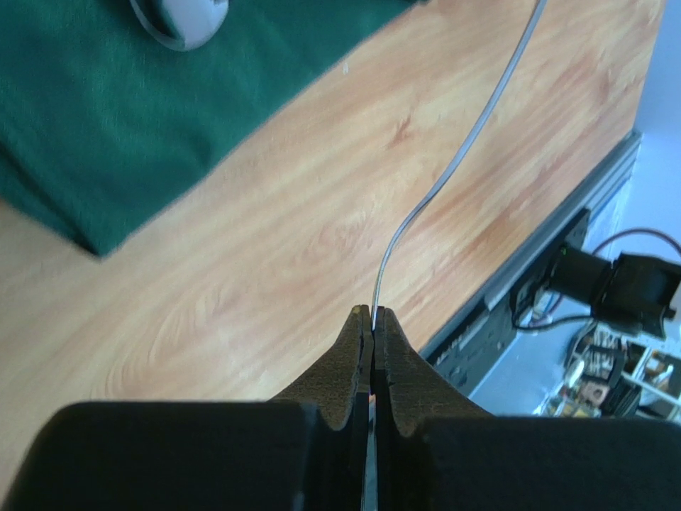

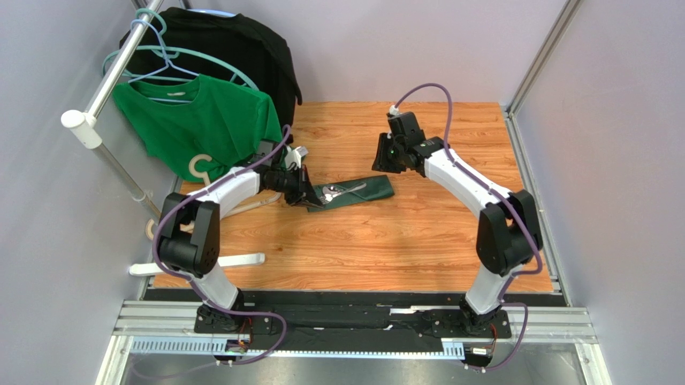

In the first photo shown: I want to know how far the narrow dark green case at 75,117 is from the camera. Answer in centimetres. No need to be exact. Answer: 14 centimetres
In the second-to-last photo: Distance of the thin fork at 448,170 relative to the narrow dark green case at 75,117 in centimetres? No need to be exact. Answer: 23 centimetres
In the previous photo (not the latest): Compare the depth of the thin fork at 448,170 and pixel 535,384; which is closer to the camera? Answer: the thin fork at 448,170
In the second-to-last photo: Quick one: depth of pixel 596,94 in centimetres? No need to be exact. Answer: 47 centimetres
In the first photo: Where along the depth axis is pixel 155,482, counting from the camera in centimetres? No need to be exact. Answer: 3 centimetres
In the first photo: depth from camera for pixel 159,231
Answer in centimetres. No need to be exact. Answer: 18 centimetres
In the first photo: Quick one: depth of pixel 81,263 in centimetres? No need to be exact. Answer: 17 centimetres
